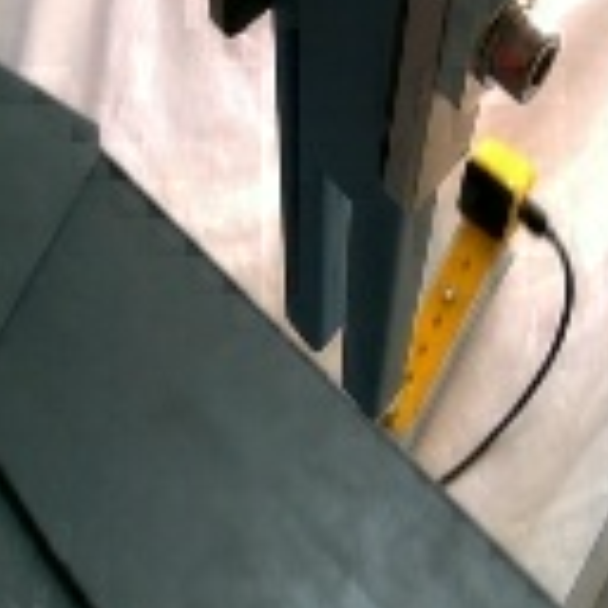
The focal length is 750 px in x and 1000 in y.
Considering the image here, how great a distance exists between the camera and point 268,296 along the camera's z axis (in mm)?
674

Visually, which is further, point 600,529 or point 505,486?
point 505,486

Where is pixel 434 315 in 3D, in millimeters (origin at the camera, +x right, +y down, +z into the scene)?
(100, 6, 579)

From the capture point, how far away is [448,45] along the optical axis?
0.11 m

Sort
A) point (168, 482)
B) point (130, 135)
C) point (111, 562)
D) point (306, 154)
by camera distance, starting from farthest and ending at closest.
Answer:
point (130, 135)
point (168, 482)
point (111, 562)
point (306, 154)

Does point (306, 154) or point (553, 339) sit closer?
point (306, 154)

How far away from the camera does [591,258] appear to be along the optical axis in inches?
22.79

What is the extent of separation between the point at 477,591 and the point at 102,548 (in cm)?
23.0

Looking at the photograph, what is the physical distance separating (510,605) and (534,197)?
0.25 meters

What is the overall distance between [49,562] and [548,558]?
1.160 feet

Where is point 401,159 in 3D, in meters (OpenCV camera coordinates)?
(0.017, -0.019, 0.128)

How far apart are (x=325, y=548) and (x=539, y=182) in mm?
289

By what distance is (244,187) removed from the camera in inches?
27.79

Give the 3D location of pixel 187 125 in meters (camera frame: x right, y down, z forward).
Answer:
(-0.117, -0.135, 0.741)

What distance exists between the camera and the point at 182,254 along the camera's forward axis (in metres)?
0.59

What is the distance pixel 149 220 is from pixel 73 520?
210mm

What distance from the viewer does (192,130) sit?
0.74m

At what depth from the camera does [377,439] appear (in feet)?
1.71

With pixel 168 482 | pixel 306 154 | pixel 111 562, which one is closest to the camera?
pixel 306 154

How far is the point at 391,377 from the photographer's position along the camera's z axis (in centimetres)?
20.8

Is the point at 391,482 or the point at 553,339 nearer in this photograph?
the point at 391,482

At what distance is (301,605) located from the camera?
453mm

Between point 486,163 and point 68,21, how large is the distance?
1.700 ft
